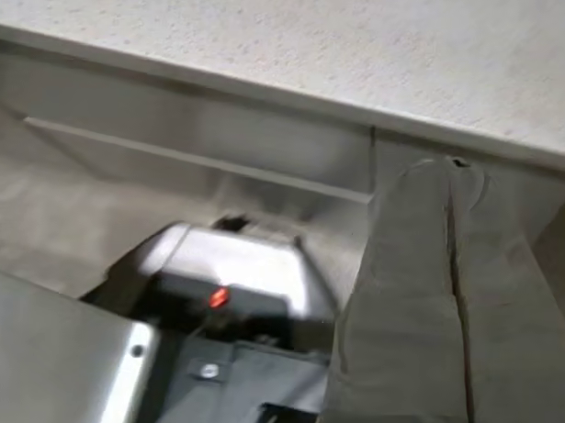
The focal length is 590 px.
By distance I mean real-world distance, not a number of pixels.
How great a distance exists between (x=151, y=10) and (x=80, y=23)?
0.221 feet

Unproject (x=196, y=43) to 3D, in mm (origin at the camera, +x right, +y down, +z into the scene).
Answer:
(-80, -159, 583)

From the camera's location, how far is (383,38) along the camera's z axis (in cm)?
56.4

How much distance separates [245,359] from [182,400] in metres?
0.06

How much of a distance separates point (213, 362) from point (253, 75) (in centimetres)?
26.4

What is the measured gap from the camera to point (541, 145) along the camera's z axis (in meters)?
0.52

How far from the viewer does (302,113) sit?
0.61 meters

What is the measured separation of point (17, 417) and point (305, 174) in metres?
0.49

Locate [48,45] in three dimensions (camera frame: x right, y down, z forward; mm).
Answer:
(-226, -163, 627)

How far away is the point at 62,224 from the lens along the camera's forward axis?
1406mm

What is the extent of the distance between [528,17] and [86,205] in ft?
3.60

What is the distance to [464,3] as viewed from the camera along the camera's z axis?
56.4 cm

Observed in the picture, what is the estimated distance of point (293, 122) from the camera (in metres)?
0.64

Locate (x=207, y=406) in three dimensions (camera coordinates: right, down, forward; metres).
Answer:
(-0.063, 0.168, 0.525)

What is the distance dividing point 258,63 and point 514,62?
244mm

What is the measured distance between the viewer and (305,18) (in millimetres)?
577

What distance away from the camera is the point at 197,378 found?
531 mm

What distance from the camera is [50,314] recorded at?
425mm
